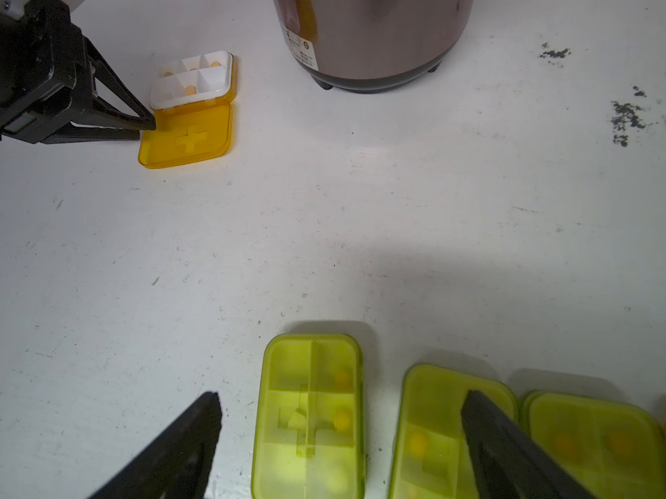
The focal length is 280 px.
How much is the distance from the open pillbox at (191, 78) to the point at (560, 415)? 42.4 centimeters.
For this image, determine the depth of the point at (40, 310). 26.3 centimeters.
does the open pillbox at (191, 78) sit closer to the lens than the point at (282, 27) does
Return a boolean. False
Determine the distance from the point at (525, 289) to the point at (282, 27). 29.9 centimeters.
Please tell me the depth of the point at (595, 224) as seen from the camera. 21.1 centimeters.
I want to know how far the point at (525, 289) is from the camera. 20.3 centimeters.
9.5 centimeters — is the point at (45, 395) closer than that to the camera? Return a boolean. False
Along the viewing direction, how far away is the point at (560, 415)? 16.1 centimeters.
